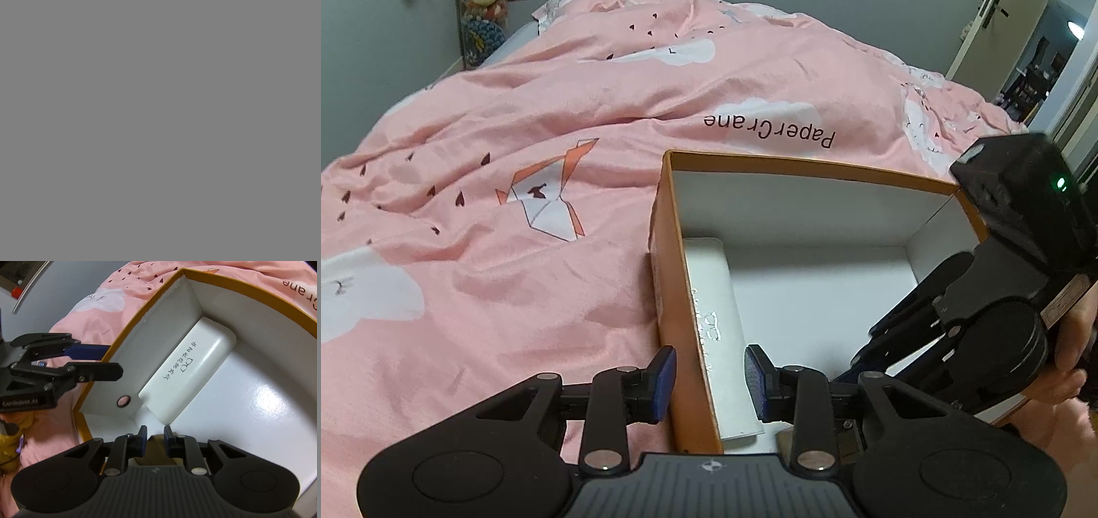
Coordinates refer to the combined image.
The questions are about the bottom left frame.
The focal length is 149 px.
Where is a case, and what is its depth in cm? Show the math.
Position in the image: (190, 367)
Edges: (169, 355), (205, 384)
Size in pixels = sqrt((205 - 169)^2 + (384 - 355)^2) = 46 px
True size ≈ 6.5 cm
Distance = focal length * true size / size in pixels = 149 * 6.5 / 46 = 21.1 cm
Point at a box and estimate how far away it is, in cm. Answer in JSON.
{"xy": [247, 286], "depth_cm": 8.4}
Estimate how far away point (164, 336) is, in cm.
18.0
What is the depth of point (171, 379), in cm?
20.2
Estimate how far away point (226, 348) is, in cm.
17.6
